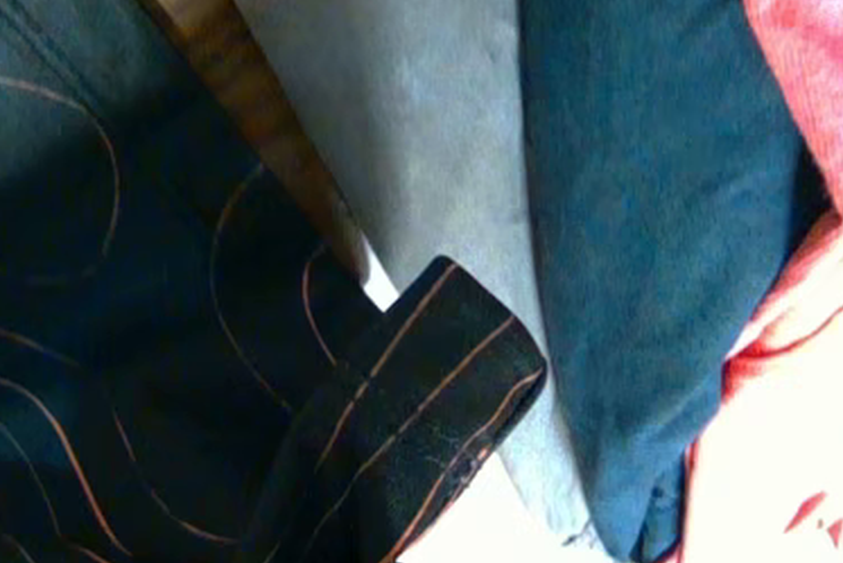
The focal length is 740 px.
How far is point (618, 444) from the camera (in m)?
0.167
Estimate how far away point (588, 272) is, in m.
0.146
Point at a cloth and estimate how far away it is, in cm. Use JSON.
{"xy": [55, 430], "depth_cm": 16.4}
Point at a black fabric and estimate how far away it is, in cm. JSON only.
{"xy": [676, 195], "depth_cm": 12.4}
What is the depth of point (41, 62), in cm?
12.5
